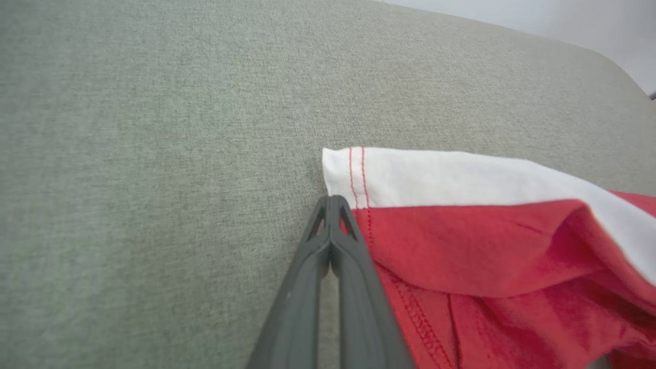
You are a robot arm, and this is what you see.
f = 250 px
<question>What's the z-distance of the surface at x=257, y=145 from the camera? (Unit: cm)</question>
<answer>Approx. 11 cm</answer>
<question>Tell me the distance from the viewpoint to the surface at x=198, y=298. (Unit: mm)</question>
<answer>Approx. 83 mm</answer>
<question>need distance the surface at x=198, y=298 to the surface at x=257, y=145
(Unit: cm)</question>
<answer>Approx. 6 cm</answer>
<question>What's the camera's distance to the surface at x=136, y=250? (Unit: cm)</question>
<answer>Approx. 8 cm</answer>
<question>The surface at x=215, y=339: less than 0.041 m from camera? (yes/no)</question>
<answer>No</answer>
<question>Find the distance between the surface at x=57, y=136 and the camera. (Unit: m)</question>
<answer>Approx. 0.09 m</answer>
